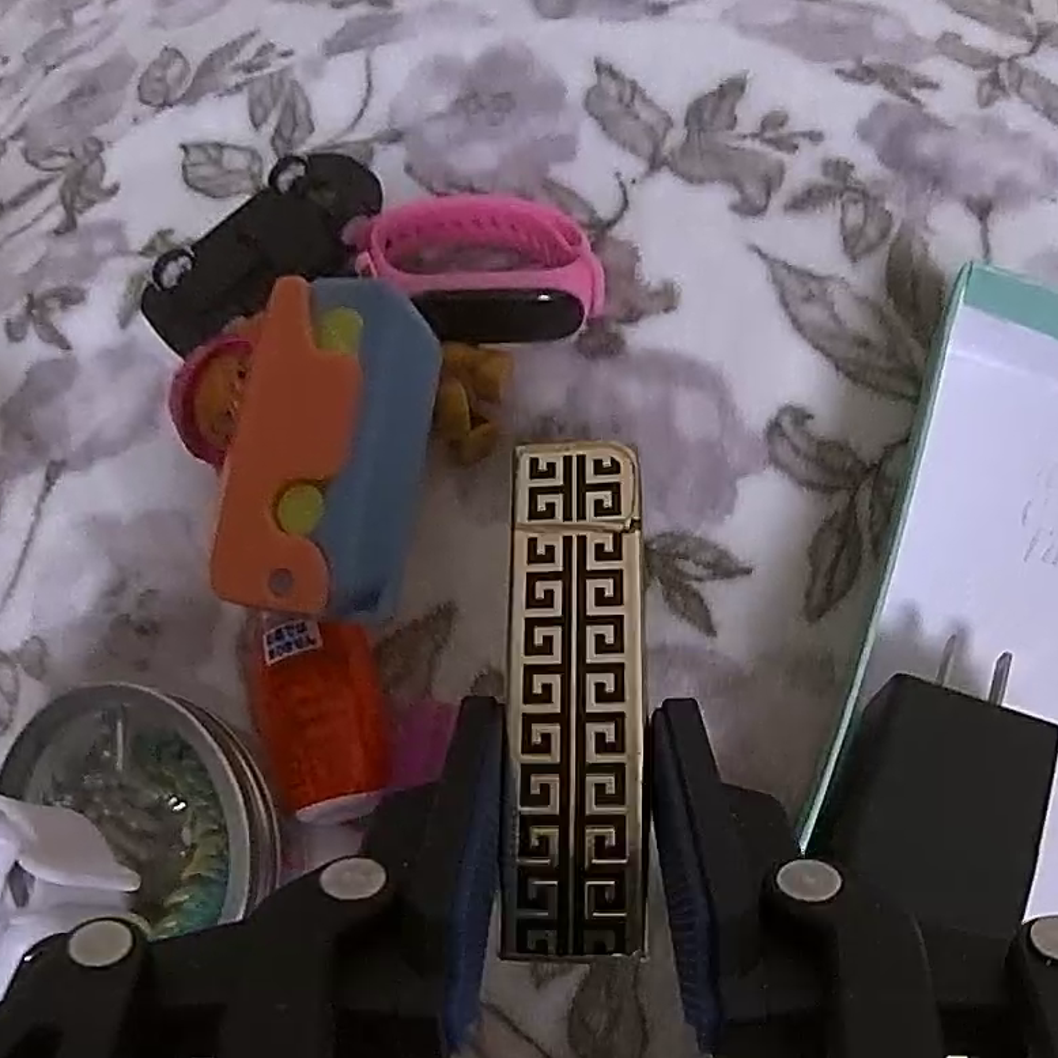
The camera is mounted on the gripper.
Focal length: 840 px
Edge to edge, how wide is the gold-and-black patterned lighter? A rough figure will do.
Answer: 19 millimetres
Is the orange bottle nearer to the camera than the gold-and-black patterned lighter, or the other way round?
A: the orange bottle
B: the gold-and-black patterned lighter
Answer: B: the gold-and-black patterned lighter
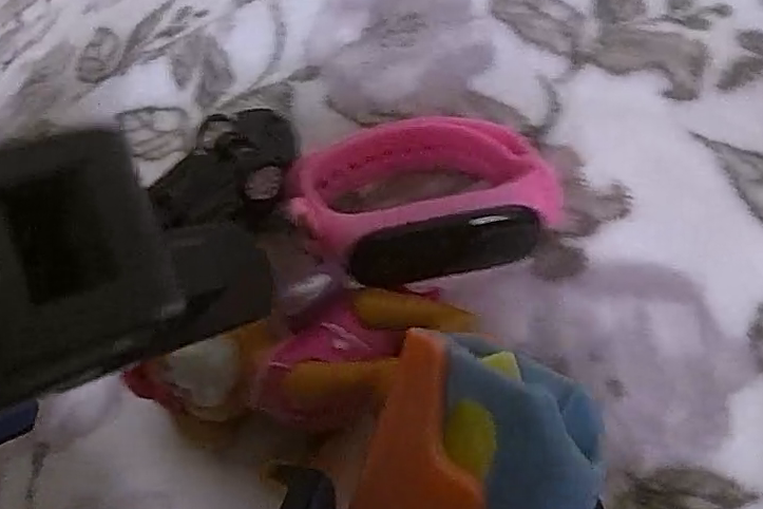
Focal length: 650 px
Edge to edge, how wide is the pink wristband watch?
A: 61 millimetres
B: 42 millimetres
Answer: A: 61 millimetres
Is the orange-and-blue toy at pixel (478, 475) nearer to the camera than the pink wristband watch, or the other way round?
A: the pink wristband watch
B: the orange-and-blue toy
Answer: B: the orange-and-blue toy
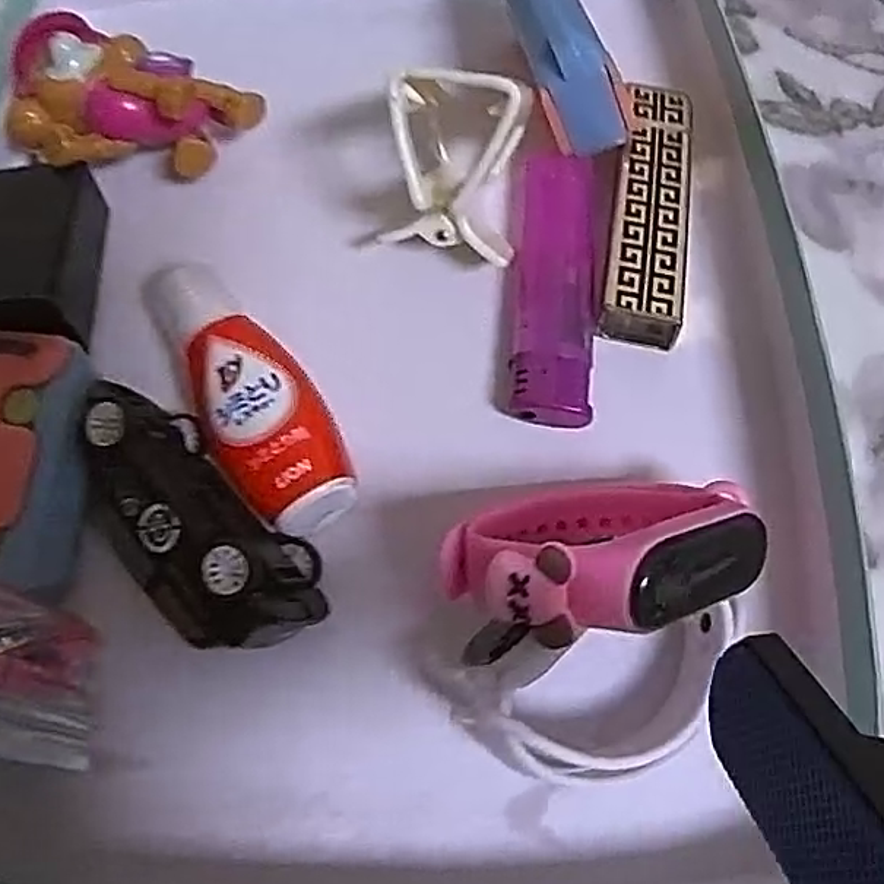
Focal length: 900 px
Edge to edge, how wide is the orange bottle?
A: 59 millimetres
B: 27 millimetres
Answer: B: 27 millimetres
